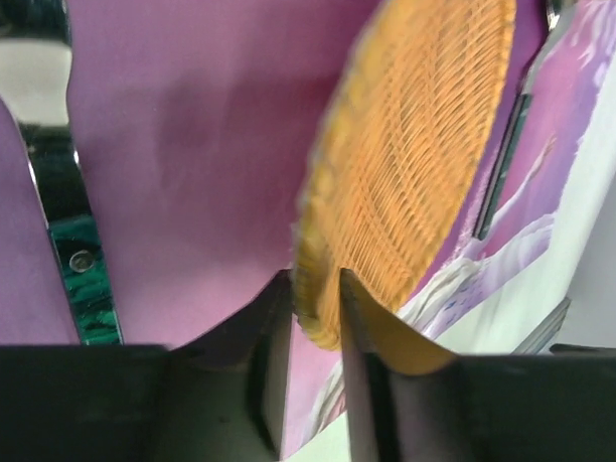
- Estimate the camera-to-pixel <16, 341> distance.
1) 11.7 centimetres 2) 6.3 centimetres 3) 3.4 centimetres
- 1)
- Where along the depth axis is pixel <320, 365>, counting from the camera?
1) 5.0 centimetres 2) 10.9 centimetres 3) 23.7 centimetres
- 3)
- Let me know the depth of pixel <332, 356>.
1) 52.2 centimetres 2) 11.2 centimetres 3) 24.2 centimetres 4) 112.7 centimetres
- 3)
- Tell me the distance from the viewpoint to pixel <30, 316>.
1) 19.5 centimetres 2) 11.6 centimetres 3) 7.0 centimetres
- 2)
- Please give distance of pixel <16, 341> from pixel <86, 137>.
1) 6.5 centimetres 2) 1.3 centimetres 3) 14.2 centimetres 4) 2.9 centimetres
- 1)
